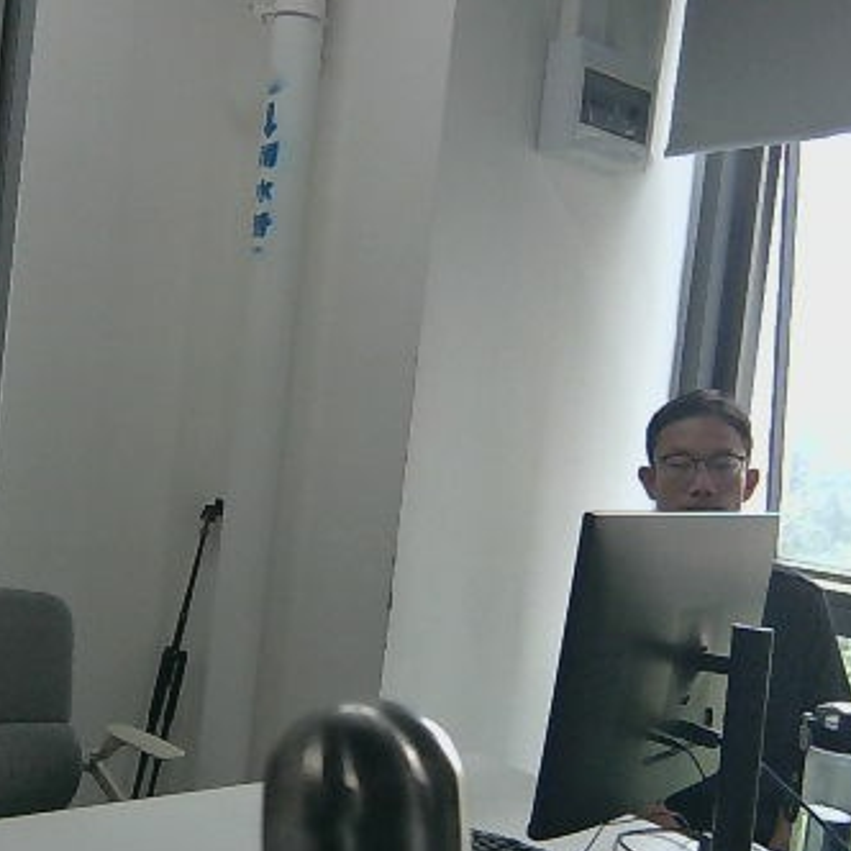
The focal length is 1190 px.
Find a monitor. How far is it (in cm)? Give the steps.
Pixel: (667, 583)
Endpoints: (630, 810), (683, 512)
Apparent span = √((683 - 630)² + (810 - 512)²) = 303 px
True span ≈ 31.8 cm
Distance from the camera = focal length · true span / apparent span = 1190 · 31.8 / 303 = 124.9 cm
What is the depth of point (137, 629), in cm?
301.7
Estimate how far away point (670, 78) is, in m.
2.943
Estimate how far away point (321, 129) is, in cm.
268.5
